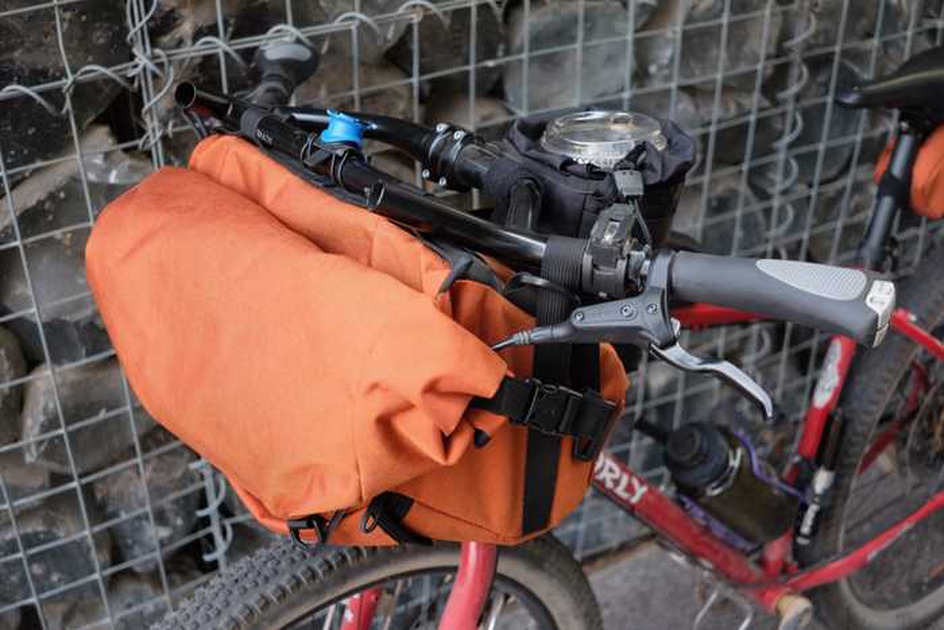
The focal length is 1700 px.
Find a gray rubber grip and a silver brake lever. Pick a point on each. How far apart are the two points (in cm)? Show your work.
Gray rubber grip: pixel (788, 293), depth ≈ 97.0 cm
Silver brake lever: pixel (718, 371), depth ≈ 96.9 cm
Offset in the image plane ≈ 6.0 cm
Depth offset = 97.0 − 96.9 = 0.1 cm
Straight-line distance = √(offset in the image plane² + depth offset²) = √(6.0² + 0.1²) = 6.0 cm
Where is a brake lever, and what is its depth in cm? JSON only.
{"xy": [643, 333], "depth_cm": 98.4}
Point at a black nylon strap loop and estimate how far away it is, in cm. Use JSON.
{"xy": [554, 374], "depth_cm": 107.0}
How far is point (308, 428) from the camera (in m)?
1.027
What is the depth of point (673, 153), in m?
1.130
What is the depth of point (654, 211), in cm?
112.0
